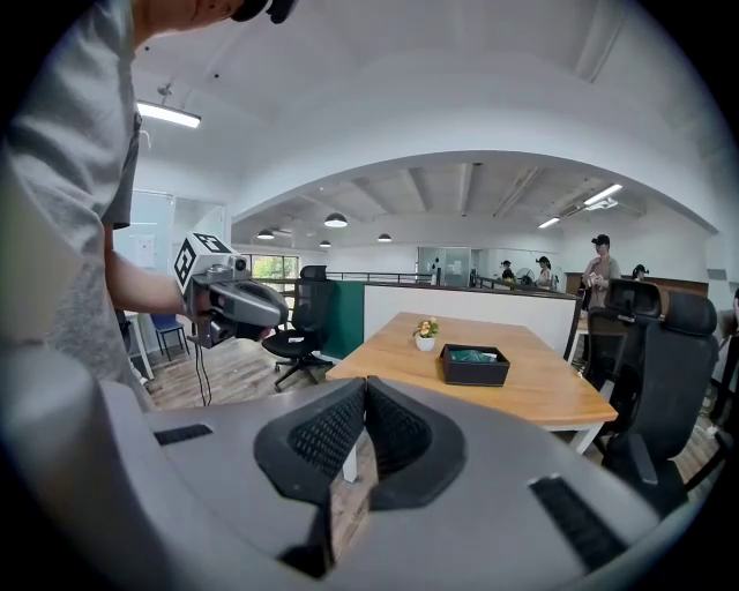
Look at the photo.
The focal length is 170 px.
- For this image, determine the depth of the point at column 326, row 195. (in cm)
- approximately 503.6 cm
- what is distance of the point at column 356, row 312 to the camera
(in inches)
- approximately 68.0 in
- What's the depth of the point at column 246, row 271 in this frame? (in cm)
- approximately 24.0 cm
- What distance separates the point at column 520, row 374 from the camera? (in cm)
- approximately 52.1 cm
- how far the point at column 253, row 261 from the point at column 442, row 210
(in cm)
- approximately 725.4 cm
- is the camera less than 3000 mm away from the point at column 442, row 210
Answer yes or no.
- no
